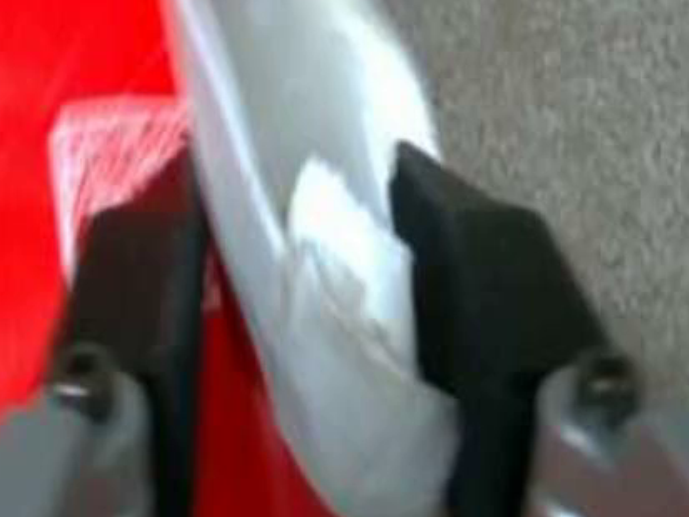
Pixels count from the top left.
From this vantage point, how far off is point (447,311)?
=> 10.6 centimeters
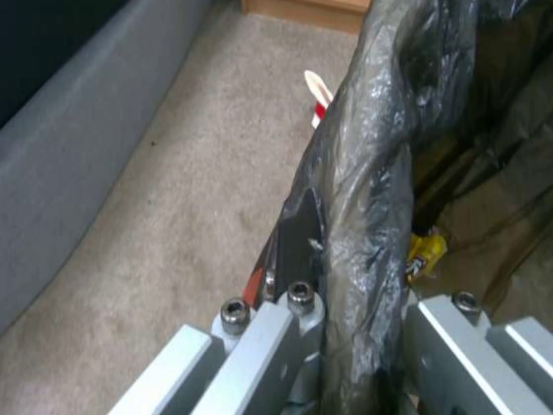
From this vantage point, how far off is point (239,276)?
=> 55.1 centimeters
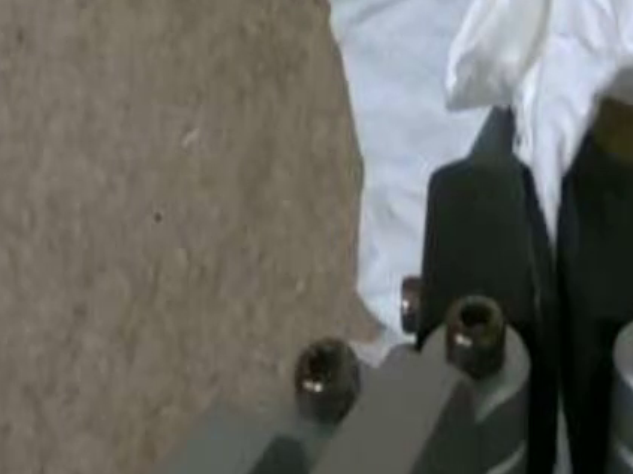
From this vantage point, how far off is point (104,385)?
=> 13.4 centimeters
